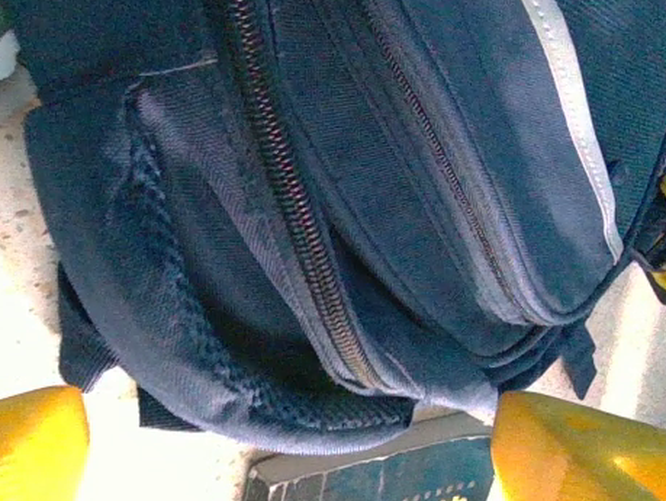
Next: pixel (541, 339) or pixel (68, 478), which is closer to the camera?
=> Pixel (68, 478).
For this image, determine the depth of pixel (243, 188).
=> About 11.9 centimetres.
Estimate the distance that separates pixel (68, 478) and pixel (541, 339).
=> About 21.4 centimetres.
